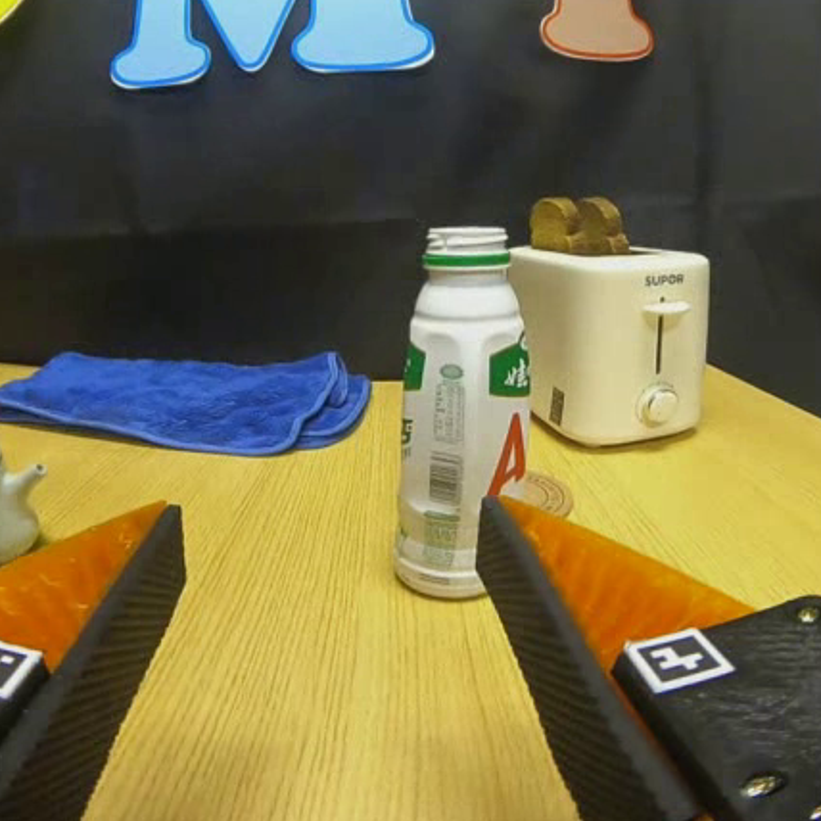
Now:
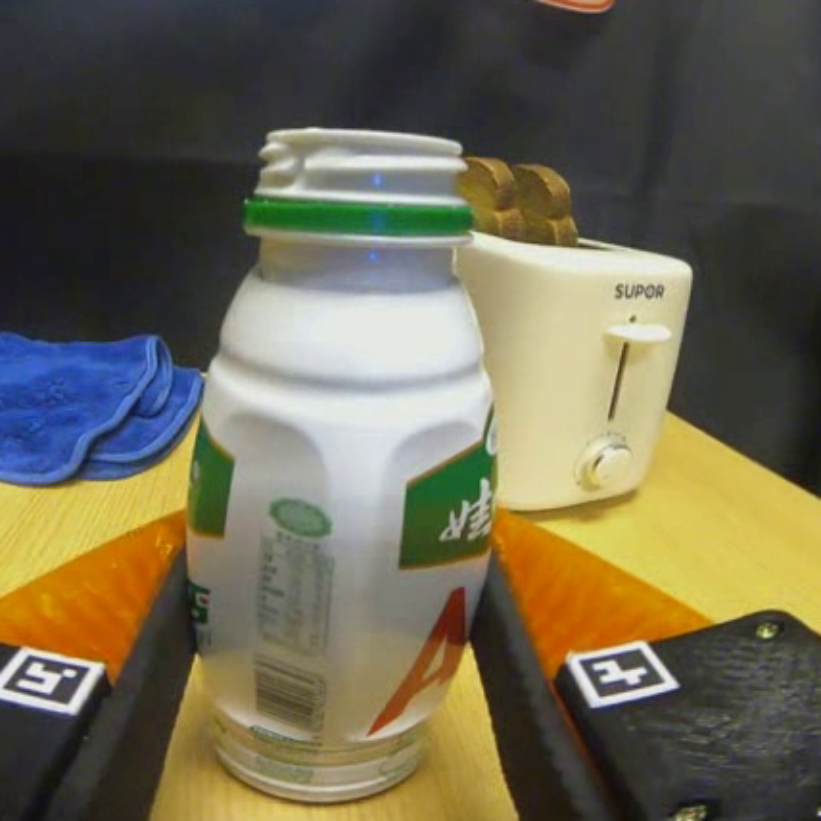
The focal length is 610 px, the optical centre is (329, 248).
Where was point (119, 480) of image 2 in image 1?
[323, 447]
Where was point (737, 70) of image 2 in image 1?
[764, 84]
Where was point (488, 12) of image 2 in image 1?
[552, 76]
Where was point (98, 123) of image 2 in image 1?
[272, 199]
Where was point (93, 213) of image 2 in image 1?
[276, 266]
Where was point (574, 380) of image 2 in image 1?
[625, 347]
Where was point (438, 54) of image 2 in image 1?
[519, 118]
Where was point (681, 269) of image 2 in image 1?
[700, 260]
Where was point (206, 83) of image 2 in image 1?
[348, 162]
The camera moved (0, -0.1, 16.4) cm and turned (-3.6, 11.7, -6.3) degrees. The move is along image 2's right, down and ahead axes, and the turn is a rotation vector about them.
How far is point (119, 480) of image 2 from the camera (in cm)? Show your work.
Same point in image 1: (323, 447)
Lens distortion: too large to triangulate
Depth ≈ 31.1 cm
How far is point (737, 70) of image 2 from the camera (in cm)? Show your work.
Same point in image 1: (764, 84)
Lens distortion: too large to triangulate
Depth ≈ 53.4 cm
